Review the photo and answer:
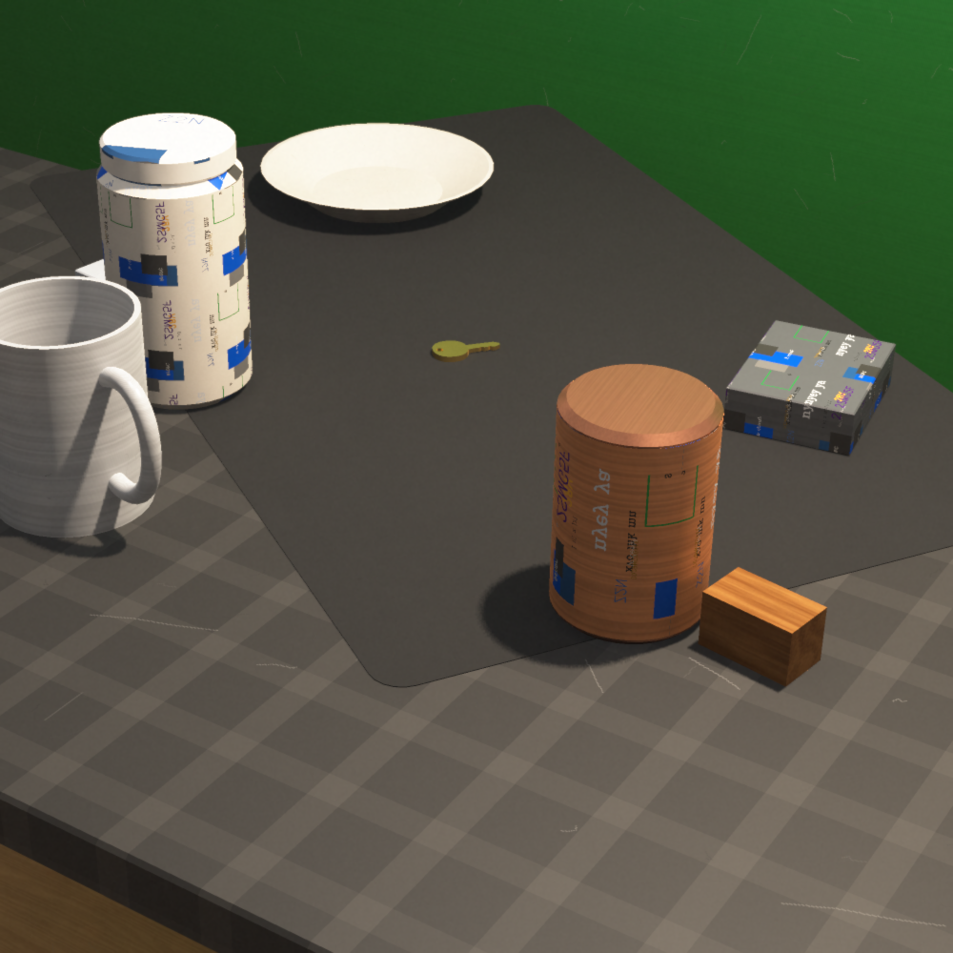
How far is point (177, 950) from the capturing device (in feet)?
6.48

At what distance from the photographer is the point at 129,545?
974 millimetres

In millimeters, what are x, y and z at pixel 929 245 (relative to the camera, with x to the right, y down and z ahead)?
(330, -168, 1446)

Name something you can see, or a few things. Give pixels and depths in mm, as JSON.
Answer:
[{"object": "plate", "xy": [376, 171], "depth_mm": 1390}, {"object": "mug", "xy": [74, 408], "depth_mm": 945}]

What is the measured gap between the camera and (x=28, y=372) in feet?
3.06

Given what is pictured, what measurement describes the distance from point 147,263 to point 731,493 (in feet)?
1.08

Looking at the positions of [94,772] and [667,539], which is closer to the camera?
[94,772]

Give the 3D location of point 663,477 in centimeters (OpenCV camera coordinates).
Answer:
(8.1, 0.1, 85.9)

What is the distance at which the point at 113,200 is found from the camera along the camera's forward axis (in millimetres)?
1035

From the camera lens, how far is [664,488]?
2.827ft

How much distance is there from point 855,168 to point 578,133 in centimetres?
20.4

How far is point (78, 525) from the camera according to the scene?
0.98m

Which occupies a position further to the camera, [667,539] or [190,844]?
[667,539]

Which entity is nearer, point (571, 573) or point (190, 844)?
point (190, 844)

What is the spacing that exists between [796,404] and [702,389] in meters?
0.18

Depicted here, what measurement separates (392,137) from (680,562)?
612 mm

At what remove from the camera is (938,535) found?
0.99 meters

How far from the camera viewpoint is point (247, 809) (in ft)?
2.64
